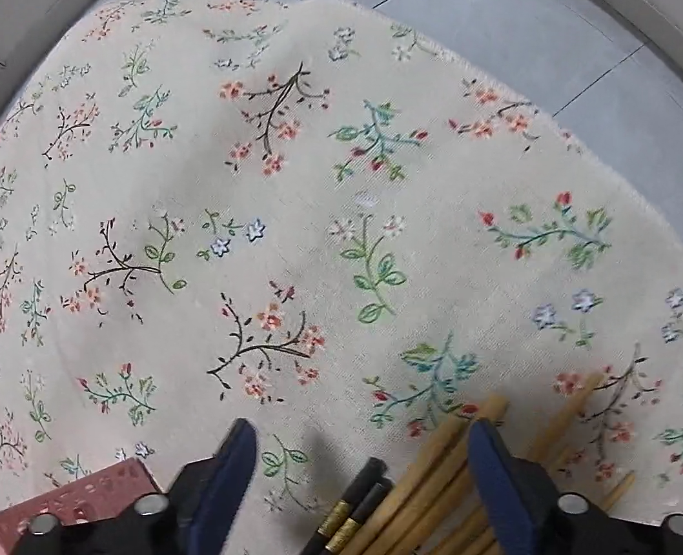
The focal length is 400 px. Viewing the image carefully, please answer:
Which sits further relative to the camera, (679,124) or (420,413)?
(679,124)

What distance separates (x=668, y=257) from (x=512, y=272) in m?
0.067

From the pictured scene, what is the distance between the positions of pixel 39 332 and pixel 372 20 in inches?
8.98

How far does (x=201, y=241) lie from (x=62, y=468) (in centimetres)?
15.0

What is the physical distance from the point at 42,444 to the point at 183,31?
24.6 centimetres

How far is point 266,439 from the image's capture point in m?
0.140

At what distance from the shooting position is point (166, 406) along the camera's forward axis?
15.1cm

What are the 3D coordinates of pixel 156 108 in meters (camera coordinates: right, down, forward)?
(-0.090, -0.084, 0.166)

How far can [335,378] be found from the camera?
5.43 inches

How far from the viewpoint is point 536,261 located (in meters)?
0.127

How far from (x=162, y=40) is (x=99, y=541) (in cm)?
23.8

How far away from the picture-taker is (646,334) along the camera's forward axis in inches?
4.48

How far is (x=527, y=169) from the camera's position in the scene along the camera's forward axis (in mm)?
133

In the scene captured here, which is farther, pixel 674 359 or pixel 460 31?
pixel 460 31

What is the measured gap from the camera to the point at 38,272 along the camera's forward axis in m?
0.171

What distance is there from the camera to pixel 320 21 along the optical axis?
16.6 centimetres

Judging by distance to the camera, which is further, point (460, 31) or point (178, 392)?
point (460, 31)

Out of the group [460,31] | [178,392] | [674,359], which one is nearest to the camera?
[674,359]

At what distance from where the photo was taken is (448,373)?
129mm

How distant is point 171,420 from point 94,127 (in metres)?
0.160

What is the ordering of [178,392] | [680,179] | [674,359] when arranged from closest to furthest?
1. [674,359]
2. [178,392]
3. [680,179]

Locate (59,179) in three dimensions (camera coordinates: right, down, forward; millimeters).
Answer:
(-159, -60, 178)

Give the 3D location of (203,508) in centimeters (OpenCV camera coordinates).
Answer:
(-3.3, 5.2, 7.6)
